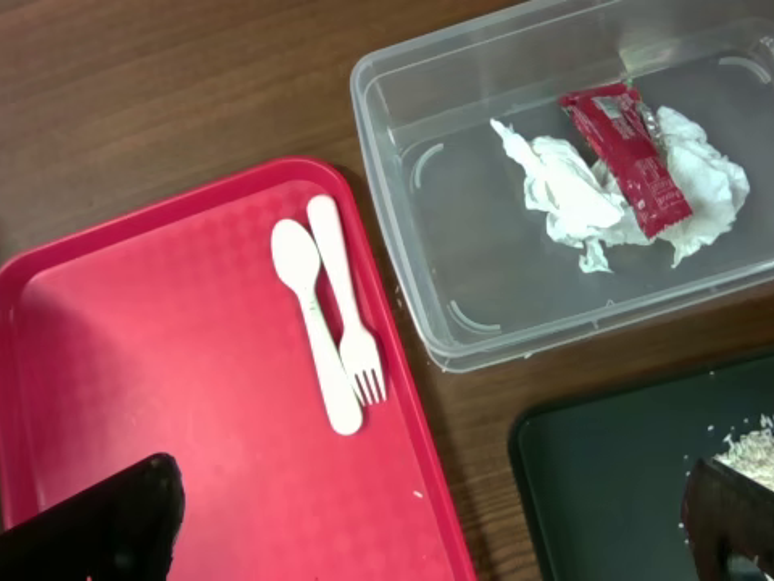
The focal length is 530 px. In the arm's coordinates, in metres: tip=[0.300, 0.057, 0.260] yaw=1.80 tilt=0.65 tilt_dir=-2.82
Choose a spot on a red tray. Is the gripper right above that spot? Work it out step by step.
Red tray: at (133, 372)
Where the gripper would land: (461, 423)
Gap right in the image ≈ -0.243 m
Gap up in the image ≈ 0.034 m
Image right, in the arm's axes = (cos(yaw), sin(yaw)) = (cos(1.80), sin(1.80)) = (-0.227, 0.974)
Image up, in the arm's axes = (-sin(yaw), cos(yaw)) = (-0.974, -0.227)
Move = gap right × image right + gap up × image up = -0.243 × (-0.227, 0.974) + 0.034 × (-0.974, -0.227) = (0.022, -0.244) m
New position = tip + move = (0.300, 0.057) + (0.022, -0.244) = (0.322, -0.187) m
Distance to move = √(0.022² + (-0.244)²) = 0.245 m
Lined up (within 0.02 m)? 0.245 ≥ 0.02, so no
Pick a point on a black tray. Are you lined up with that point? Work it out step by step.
Black tray: at (615, 470)
Where the gripper would land: (461, 423)
Gap right in the image ≈ 0.101 m
Gap up in the image ≈ -0.030 m
Image right, in the arm's axes = (cos(yaw), sin(yaw)) = (cos(1.80), sin(1.80)) = (-0.227, 0.974)
Image up, in the arm's axes = (-sin(yaw), cos(yaw)) = (-0.974, -0.227)
Move = gap right × image right + gap up × image up = 0.101 × (-0.227, 0.974) + (-0.030) × (-0.974, -0.227) = (0.006, 0.105) m
New position = tip + move = (0.300, 0.057) + (0.006, 0.105) = (0.306, 0.162) m
Distance to move = √(0.006² + 0.105²) = 0.105 m
Lined up (within 0.02 m)? 0.105 ≥ 0.02, so no
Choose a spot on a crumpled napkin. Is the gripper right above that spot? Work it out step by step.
Crumpled napkin: at (566, 186)
Where the gripper would land: (461, 423)
Gap right in the image ≈ 0.072 m
Gap up in the image ≈ 0.153 m
Image right, in the arm's axes = (cos(yaw), sin(yaw)) = (cos(1.80), sin(1.80)) = (-0.227, 0.974)
Image up, in the arm's axes = (-sin(yaw), cos(yaw)) = (-0.974, -0.227)
Move = gap right × image right + gap up × image up = 0.072 × (-0.227, 0.974) + 0.153 × (-0.974, -0.227) = (-0.165, 0.035) m
New position = tip + move = (0.300, 0.057) + (-0.165, 0.035) = (0.135, 0.092) m
Distance to move = √((-0.165)² + 0.035²) = 0.169 m
Lined up (within 0.02 m)? 0.169 ≥ 0.02, so no
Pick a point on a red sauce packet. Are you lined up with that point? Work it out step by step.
Red sauce packet: at (626, 154)
Where the gripper would land: (461, 423)
Gap right in the image ≈ 0.110 m
Gap up in the image ≈ 0.173 m
Image right, in the arm's axes = (cos(yaw), sin(yaw)) = (cos(1.80), sin(1.80)) = (-0.227, 0.974)
Image up, in the arm's axes = (-sin(yaw), cos(yaw)) = (-0.974, -0.227)
Move = gap right × image right + gap up × image up = 0.110 × (-0.227, 0.974) + 0.173 × (-0.974, -0.227) = (-0.193, 0.068) m
New position = tip + move = (0.300, 0.057) + (-0.193, 0.068) = (0.107, 0.125) m
Distance to move = √((-0.193)² + 0.068²) = 0.205 m
Lined up (within 0.02 m)? 0.205 ≥ 0.02, so no
